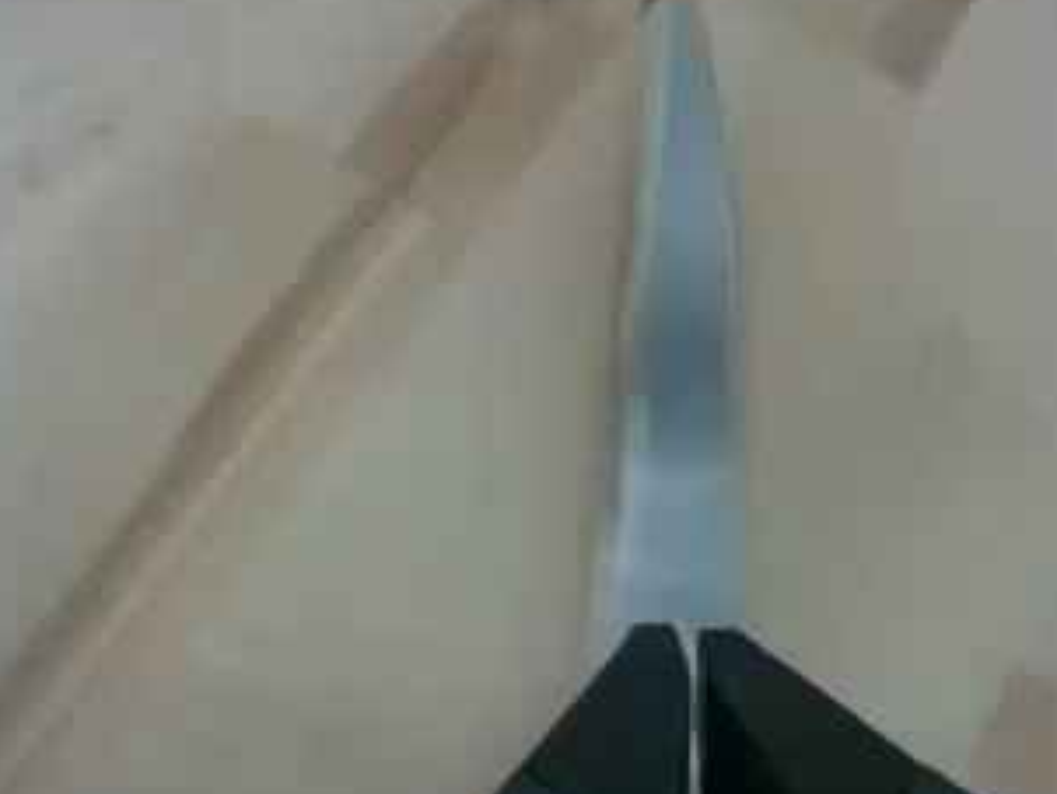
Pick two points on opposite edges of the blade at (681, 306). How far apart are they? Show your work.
True size ≈ 1.5 cm
Endpoints: (631, 306), (736, 306)
Size in pixels = 736 − 631 = 105 px
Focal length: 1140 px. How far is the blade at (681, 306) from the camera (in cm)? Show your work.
Distance from the camera = focal length × true size / size in pixels = 1140 × 1.5 / 105 = 16.3 cm
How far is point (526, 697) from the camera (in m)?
0.131
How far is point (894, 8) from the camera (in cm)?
18.5
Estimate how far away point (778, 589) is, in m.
0.141
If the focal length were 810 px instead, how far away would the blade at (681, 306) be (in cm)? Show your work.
Distance from the camera = focal length × true size / size in pixels = 810 × 1.5 / 105 = 11.6 cm
